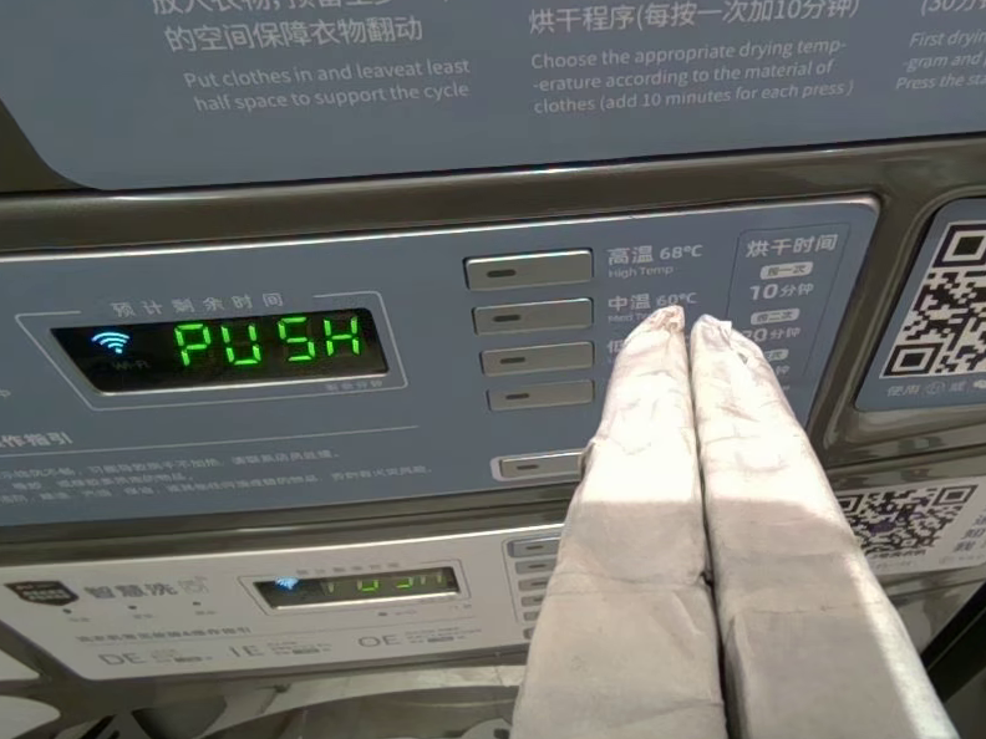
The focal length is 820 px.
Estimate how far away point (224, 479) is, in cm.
23.3
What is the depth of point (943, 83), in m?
0.162
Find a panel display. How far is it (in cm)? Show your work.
Pixel: (269, 343)
Edge pixels: (71, 361), (380, 341)
Apparent size = sqrt((380 - 71)^2 + (361 - 341)^2) = 310 px
Actual size: about 7.0 cm
Depth = focal length * actual size / apparent size = 820 * 7.0 / 310 = 18.5 cm
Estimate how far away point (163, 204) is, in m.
0.157
